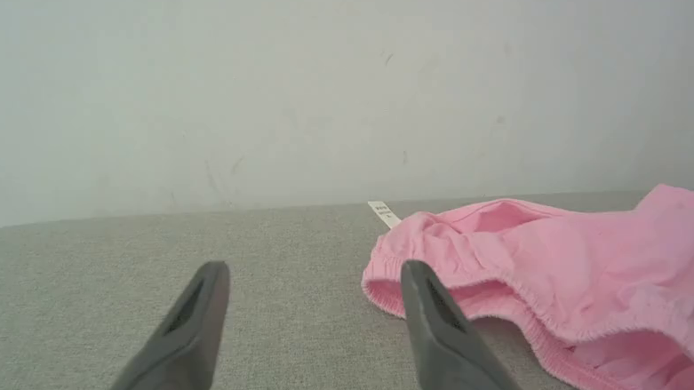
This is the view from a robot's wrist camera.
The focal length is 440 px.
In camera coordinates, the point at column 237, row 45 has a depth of 20.4 in.
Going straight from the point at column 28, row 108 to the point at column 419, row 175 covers 19.9 in.
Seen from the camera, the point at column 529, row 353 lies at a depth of 10.1 in.
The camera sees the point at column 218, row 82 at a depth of 21.1 in.
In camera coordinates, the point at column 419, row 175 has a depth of 24.5 in.
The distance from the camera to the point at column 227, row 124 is 22.0 in.
